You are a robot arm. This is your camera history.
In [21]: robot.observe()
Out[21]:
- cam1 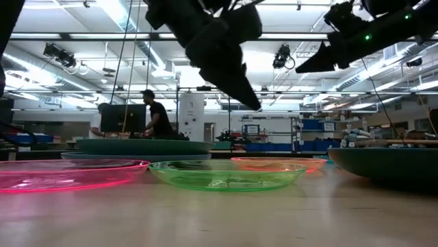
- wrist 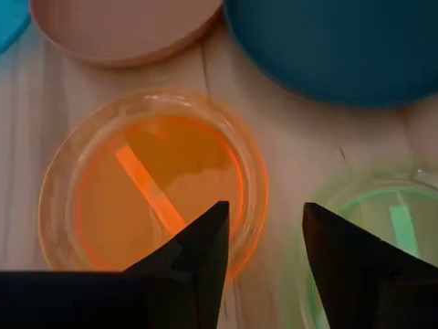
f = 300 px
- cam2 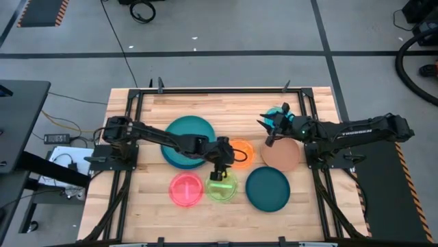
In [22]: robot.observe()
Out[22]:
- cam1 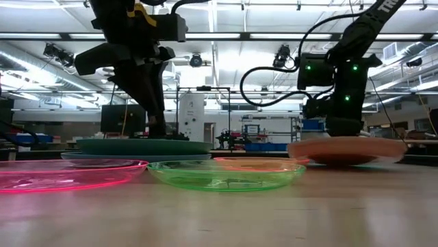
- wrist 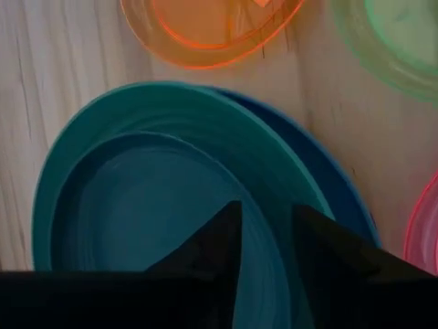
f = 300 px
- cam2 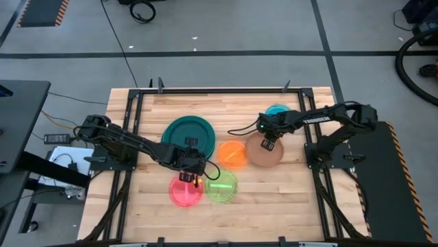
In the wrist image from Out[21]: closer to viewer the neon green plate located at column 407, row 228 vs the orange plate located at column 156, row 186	The neon green plate.
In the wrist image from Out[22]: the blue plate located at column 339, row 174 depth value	16.0cm.
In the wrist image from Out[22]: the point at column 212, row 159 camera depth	17.7cm.
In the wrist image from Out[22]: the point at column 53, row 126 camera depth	29.4cm.
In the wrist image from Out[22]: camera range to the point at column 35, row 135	30.7cm.
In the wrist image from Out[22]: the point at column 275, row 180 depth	15.4cm.
